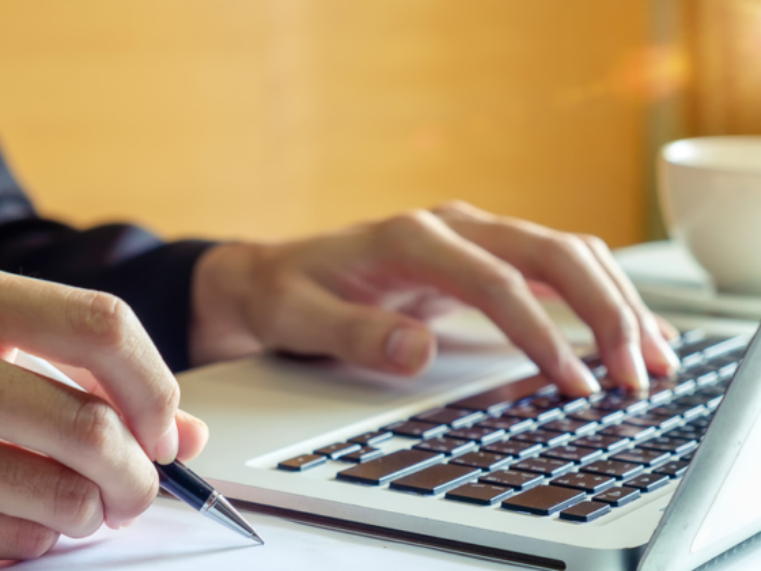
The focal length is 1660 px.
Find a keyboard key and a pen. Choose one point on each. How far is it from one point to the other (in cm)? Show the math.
Keyboard key: pixel (389, 466), depth ≈ 53.6 cm
Pen: pixel (167, 472), depth ≈ 49.9 cm
Offset across the image ≈ 7.0 cm
Depth offset = 53.6 - 49.9 = 3.7 cm
Distance = √(offset across the image² + depth offset²) = √(7.0² + 3.7²) = 7.9 cm
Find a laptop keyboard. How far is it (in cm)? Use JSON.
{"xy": [548, 442], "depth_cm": 56.6}
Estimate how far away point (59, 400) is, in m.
0.466
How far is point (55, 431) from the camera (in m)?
0.465
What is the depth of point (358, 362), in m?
0.690
